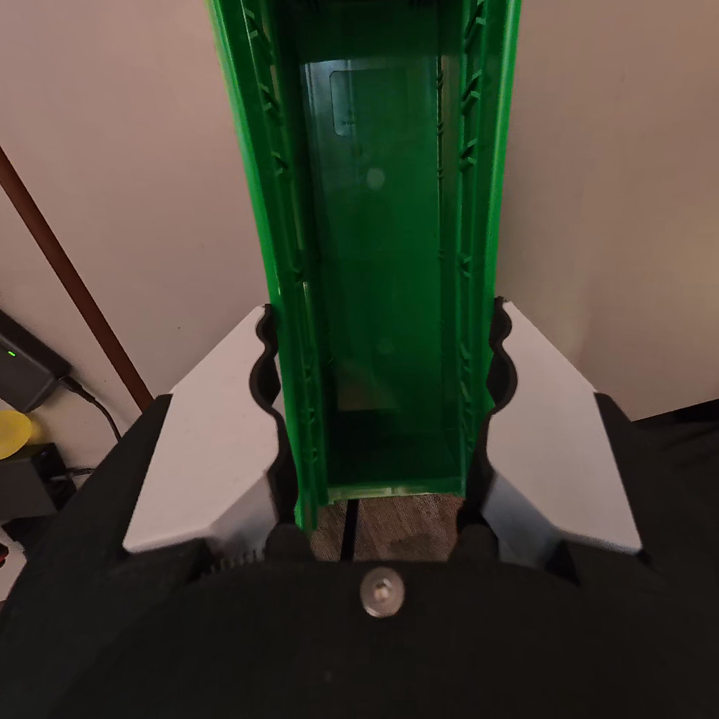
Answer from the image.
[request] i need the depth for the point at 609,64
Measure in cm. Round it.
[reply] 24 cm
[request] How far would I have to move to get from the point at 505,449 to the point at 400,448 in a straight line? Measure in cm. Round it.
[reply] 16 cm
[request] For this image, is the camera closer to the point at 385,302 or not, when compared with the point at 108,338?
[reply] yes
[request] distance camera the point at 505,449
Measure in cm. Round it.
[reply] 7 cm
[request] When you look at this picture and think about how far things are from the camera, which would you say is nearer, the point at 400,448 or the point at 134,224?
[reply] the point at 400,448
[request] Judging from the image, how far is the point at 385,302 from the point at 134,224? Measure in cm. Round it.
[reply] 24 cm
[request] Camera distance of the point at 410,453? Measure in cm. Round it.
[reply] 23 cm
